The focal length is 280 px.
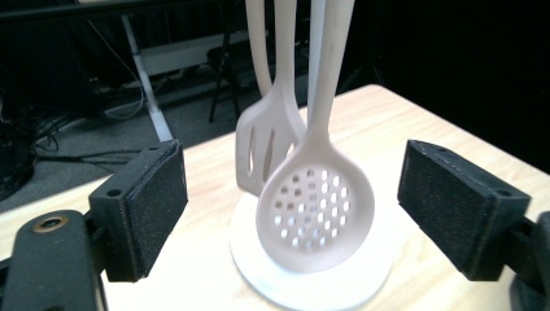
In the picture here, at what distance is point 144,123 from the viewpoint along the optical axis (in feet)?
5.478

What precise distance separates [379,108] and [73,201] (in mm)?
589

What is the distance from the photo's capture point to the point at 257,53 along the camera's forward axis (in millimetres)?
213

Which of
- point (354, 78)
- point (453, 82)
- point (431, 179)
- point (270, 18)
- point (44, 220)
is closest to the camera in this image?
point (44, 220)

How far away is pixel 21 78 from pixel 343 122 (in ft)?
5.884

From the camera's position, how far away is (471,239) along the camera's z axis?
0.075 meters

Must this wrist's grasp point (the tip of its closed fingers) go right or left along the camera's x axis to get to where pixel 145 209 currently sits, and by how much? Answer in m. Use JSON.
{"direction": "left", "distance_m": 0.045}

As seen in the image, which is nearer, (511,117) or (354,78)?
(511,117)

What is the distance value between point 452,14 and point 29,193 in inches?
78.36

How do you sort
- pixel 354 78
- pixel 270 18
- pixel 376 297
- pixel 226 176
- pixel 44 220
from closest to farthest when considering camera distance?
pixel 44 220, pixel 376 297, pixel 226 176, pixel 270 18, pixel 354 78

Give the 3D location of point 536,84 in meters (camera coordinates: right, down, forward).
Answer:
(0.919, -0.249, 0.983)

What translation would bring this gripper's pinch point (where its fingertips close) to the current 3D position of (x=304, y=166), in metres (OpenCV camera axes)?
(0.013, 0.006, 0.106)

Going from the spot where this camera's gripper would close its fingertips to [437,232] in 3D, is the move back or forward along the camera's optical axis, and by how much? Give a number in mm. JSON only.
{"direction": "back", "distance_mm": 24}

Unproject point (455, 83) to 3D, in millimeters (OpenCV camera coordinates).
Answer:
(795, -317, 1228)

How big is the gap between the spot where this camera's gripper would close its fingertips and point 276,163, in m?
0.126

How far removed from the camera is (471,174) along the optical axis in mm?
79

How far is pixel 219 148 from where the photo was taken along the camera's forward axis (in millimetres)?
512

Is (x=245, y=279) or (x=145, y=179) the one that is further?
(x=245, y=279)

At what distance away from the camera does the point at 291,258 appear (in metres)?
0.237

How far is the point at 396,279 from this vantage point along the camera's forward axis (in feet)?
1.080

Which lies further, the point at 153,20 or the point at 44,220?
the point at 153,20

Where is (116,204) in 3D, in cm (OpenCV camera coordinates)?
(-3.8, 1.2, 6.7)

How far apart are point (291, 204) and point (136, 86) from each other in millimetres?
2048

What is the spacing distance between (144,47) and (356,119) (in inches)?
57.58

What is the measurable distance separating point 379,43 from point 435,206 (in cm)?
154.5

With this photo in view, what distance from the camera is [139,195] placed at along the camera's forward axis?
0.236 feet

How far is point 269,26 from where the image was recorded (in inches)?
43.82
